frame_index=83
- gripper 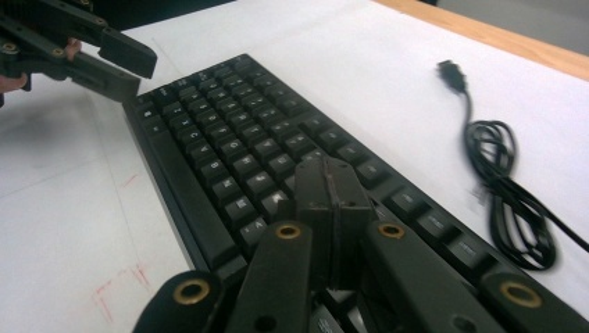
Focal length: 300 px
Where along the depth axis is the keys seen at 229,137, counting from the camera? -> About 8.5in.
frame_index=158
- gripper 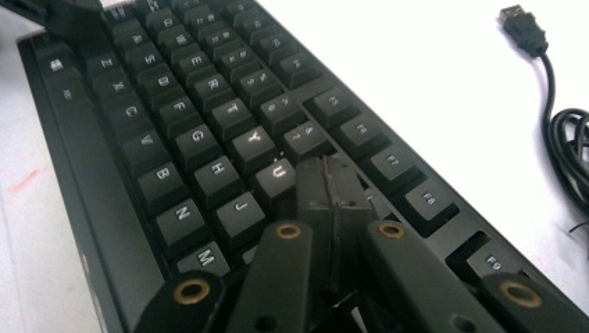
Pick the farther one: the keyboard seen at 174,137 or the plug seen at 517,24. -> The plug.
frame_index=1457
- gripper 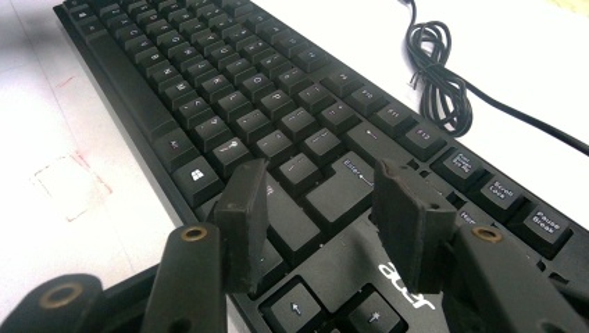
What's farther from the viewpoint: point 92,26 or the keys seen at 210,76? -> Point 92,26.
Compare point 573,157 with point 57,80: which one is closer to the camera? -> Point 573,157.
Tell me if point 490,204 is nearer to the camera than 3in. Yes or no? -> No.
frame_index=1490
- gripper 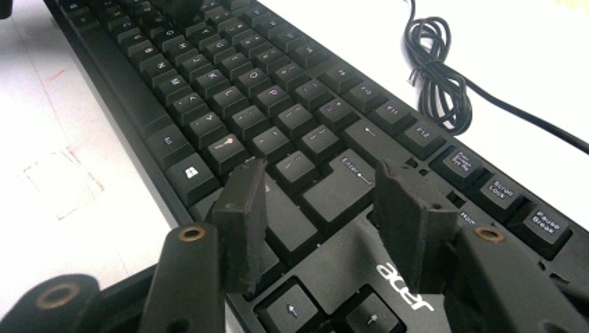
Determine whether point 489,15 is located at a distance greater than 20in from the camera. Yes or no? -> No.
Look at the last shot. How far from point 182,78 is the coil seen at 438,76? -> About 6.0in.
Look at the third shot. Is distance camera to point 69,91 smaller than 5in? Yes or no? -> No.
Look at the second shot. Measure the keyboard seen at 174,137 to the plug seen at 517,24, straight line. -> About 8.7in.
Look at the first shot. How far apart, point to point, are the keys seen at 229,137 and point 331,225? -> About 6.0in.
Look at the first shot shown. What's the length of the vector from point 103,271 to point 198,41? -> About 11.2in.
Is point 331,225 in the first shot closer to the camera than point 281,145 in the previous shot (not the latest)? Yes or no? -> Yes.
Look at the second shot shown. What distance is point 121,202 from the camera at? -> About 4.4in.
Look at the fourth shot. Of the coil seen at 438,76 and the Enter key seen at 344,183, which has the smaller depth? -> The Enter key.
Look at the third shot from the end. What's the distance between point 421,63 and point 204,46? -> About 4.9in.
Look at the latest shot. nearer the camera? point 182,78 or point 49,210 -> Point 49,210.
